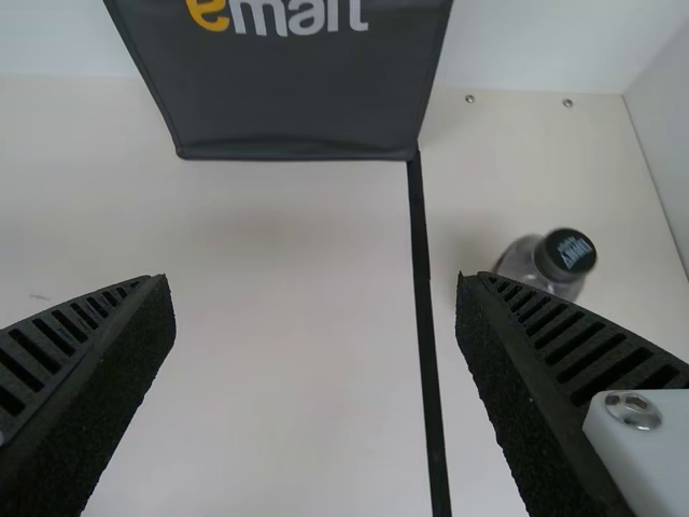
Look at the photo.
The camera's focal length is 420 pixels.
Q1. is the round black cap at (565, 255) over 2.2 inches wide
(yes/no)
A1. no

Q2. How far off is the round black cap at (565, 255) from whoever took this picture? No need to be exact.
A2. Around 12 inches.

